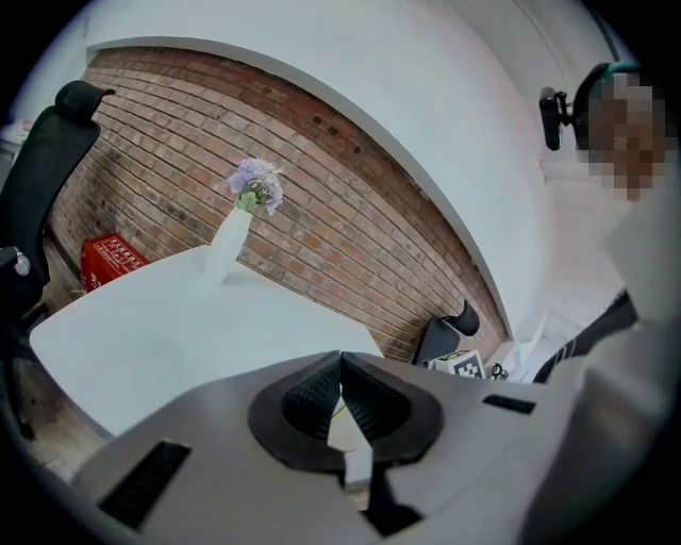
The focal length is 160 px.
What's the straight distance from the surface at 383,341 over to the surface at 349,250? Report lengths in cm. Straight line: 59.9 centimetres.
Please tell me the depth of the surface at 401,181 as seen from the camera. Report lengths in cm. Around 63.4 centimetres.
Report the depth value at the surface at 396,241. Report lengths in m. The camera is 0.719 metres from the surface at 396,241.
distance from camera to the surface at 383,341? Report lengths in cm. Somewhere near 90.6 centimetres.
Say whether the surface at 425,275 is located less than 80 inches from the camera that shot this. Yep.
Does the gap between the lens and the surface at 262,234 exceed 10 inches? Yep.
